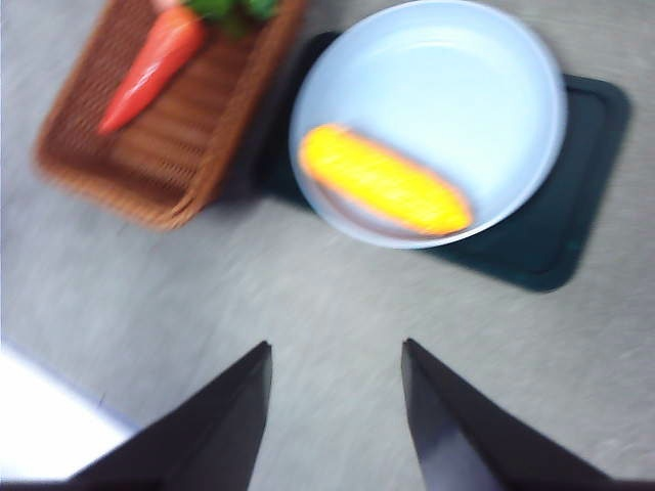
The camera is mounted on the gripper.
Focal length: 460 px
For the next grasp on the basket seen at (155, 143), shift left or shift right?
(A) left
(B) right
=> A
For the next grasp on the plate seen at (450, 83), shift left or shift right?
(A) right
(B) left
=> A
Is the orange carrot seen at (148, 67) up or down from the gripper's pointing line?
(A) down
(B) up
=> B
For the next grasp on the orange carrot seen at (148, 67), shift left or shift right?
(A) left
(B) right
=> A
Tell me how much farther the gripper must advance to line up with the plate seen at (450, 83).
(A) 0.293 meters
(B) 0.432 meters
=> A
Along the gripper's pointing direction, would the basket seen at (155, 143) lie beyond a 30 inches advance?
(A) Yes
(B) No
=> B
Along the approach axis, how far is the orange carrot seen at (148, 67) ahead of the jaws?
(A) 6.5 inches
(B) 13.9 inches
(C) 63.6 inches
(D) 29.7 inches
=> B
